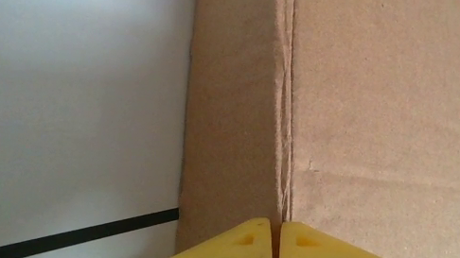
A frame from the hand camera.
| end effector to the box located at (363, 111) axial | 0.053 m. |
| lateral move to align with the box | 0.034 m to the right. |
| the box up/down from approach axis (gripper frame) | 0.009 m up. |
